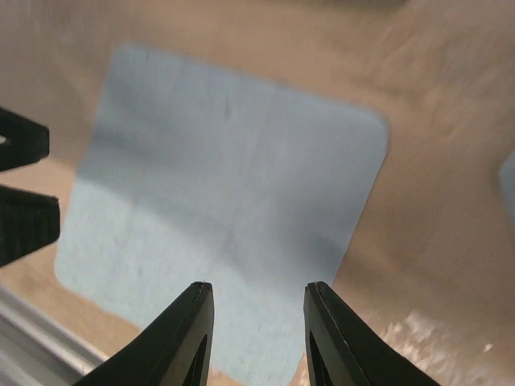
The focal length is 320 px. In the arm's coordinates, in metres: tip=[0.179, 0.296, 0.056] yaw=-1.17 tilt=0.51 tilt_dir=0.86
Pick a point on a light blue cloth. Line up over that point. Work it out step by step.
Light blue cloth: at (226, 178)
Where the gripper would land: (285, 265)
Gap right in the picture: about -0.028 m
Gap up in the picture: about 0.039 m
Picture right, in the arm's axes = (cos(yaw), sin(yaw)) = (cos(-1.17), sin(-1.17)) = (0.390, -0.921)
Picture up, in the arm's axes = (-sin(yaw), cos(yaw)) = (0.921, 0.390)
Move = gap right * picture right + gap up * picture up = -0.028 * (0.390, -0.921) + 0.039 * (0.921, 0.390) = (0.025, 0.041) m
New position = tip + move = (0.179, 0.296) + (0.025, 0.041) = (0.204, 0.337) m
Distance to move = sqrt(0.025^2 + 0.041^2) = 0.048 m
Lined up before the move (within 0.02 m)? 0.048 >= 0.02, so no
